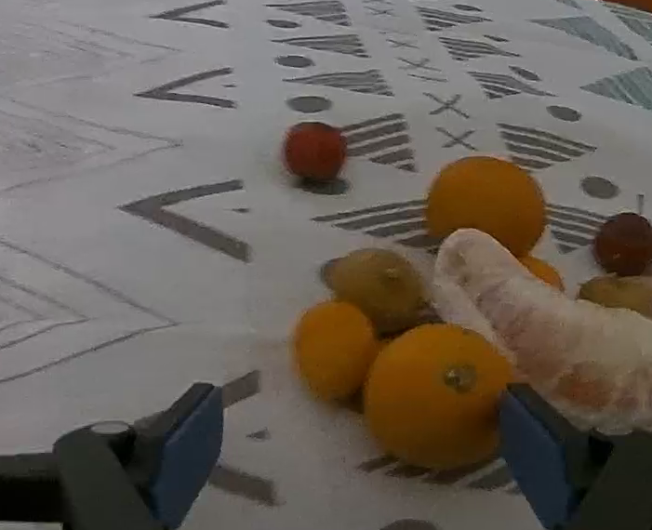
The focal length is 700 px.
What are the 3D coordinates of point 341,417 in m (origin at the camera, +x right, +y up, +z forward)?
(0.004, -0.041, 0.186)

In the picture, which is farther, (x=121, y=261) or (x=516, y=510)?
(x=121, y=261)

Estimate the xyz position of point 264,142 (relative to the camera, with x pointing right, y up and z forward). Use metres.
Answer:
(-0.024, 0.047, 0.265)

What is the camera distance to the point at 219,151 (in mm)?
256

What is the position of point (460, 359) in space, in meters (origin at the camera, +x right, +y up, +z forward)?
(0.032, -0.023, 0.162)

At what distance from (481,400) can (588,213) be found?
14.7 cm

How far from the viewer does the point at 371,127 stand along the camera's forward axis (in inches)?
11.03

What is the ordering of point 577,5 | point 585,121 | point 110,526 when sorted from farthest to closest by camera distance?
point 577,5
point 585,121
point 110,526

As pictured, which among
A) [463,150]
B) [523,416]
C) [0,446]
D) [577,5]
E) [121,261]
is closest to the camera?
[523,416]

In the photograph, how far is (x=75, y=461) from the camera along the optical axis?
0.089 meters

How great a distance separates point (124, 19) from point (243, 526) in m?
0.274

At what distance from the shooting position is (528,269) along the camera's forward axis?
0.687 ft

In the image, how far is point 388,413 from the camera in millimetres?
165

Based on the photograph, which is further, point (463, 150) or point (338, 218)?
point (463, 150)

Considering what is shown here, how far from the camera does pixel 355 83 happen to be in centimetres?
30.6

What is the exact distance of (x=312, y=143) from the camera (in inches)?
9.67

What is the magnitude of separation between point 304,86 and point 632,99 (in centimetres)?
19.0

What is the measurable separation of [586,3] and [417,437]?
0.433m

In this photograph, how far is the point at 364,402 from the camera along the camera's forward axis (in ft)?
0.562

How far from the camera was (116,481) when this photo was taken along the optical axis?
85mm

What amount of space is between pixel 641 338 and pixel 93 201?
0.591 ft

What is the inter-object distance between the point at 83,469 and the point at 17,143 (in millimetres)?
192
